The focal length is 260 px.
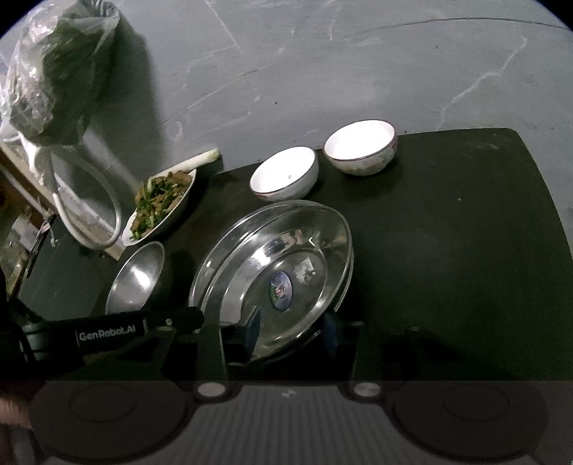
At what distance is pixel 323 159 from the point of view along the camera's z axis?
348 millimetres

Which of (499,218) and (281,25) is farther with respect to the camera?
(281,25)

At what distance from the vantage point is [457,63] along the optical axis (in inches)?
7.85

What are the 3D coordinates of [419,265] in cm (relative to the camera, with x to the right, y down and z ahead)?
(10.4, 1.6, 19.3)

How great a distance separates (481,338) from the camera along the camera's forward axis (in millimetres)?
135

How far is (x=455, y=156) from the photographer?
23.9 centimetres

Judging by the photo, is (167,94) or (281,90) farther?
(167,94)

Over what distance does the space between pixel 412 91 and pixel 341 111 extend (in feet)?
0.325

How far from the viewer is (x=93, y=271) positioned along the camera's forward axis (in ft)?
2.957

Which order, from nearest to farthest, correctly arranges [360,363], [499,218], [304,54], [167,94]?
[360,363], [499,218], [304,54], [167,94]

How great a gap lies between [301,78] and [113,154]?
1.664 feet

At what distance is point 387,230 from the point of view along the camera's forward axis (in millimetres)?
229

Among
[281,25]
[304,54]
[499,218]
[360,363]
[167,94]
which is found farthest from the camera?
[167,94]

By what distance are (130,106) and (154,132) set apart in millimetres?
77

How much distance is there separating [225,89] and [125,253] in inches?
15.29

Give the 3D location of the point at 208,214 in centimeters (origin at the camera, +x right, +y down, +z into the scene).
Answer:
(-12.7, -4.8, 39.9)

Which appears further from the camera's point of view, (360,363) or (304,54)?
(304,54)

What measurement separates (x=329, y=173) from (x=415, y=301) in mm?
200

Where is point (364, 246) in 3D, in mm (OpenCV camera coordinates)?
(67, 1, 231)

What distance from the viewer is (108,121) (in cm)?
42.8

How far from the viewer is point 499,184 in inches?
7.58

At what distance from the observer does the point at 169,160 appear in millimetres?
494

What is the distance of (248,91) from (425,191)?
0.879 ft
